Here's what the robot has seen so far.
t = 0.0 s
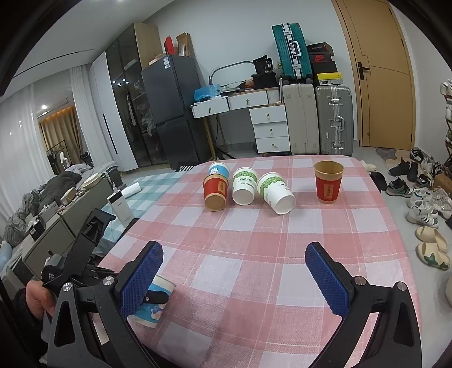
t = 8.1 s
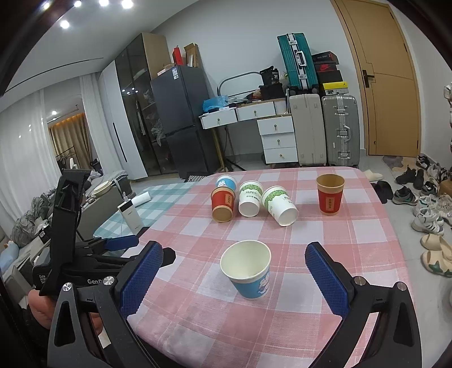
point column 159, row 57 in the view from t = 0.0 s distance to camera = 64.3 inches
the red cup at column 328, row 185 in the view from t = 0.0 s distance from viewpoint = 13.7 inches
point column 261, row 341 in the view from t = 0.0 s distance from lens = 6.7 inches
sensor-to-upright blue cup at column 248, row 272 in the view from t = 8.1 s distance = 10.6 inches
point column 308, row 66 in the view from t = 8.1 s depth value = 49.2 inches
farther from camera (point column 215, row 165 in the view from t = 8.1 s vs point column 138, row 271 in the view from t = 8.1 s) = point column 215, row 165 in the view from t = 8.1 s
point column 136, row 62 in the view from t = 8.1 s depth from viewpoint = 73.8 inches
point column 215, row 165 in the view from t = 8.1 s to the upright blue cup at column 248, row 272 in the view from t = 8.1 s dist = 85.6 inches
